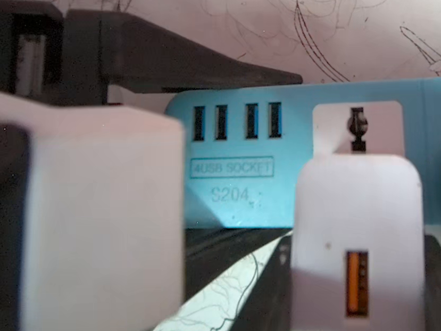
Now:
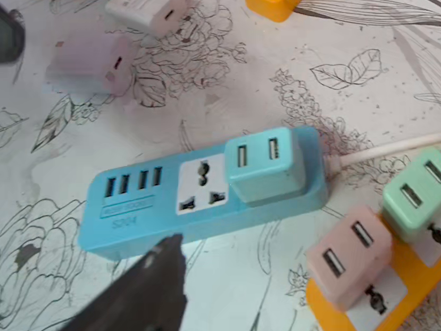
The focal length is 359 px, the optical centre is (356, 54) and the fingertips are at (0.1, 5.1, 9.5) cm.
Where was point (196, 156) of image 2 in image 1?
[340, 94]
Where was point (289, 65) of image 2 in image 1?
out of view
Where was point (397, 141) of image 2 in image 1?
out of view
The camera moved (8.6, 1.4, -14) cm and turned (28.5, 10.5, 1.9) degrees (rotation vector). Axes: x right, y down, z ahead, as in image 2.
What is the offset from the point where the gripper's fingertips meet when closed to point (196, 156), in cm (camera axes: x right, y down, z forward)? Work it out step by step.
Match in image 1: (340, 94)
Lens distortion: small
Corrected for the turn = (340, 94) rotated by (-28.5, -10.5, -1.9) degrees = (266, 311)
Disparity in y = 311 - 156 = 155 px
Pixels from centre = 311 - 54 = 257 px
Depth = (focal length × move down - pixels from centre × move ahead) / disparity = (359 × 1.4 - 257 × (-14)) / 155 = (502.6 - (-3598)) / 155 = 4100.6 / 155 = 26.5 cm
Right of the camera ≈ -11.8 cm
Down from the camera ≈ 7.0 cm
Offset = (right, down, depth) - fingertips = (-11.8, 7.0, 26.5) - (0.1, 5.1, 9.5) = (-11.9, 1.9, 17.0) cm
Between the fingers? no
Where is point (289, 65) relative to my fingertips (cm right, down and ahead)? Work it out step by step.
Match in image 1: out of view, so can't triangulate
Depth ≈ 33.5 cm
Right of the camera = (x - centre x) × depth / focal length = (289 - 356) × 33.5 / 359 = -6.3 cm
Down from the camera = (y - centre y) × depth / focal length = (65 - 54) × 33.5 / 359 = 1.0 cm
Offset = (right, down, depth) - fingertips = (-6.3, 1.0, 33.5) - (0.1, 5.1, 9.5) = (-6.4, -4.1, 24.0) cm
Between the fingers? no
